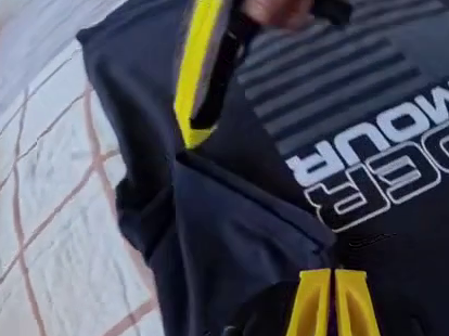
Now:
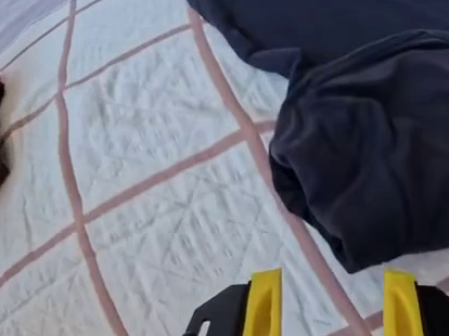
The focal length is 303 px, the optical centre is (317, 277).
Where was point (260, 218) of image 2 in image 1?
[102, 224]
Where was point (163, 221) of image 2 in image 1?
[57, 241]
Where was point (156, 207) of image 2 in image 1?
[54, 231]
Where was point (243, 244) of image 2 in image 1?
[93, 246]
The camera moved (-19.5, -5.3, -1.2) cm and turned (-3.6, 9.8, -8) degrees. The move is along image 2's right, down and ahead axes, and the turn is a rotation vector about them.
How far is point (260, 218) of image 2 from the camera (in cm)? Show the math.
Same point in image 1: (102, 224)
Lens distortion: too large to triangulate
Estimated depth ~ 21.7 cm
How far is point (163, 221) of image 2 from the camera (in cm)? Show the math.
Same point in image 1: (57, 241)
Lens distortion: too large to triangulate
Estimated depth ~ 21.3 cm
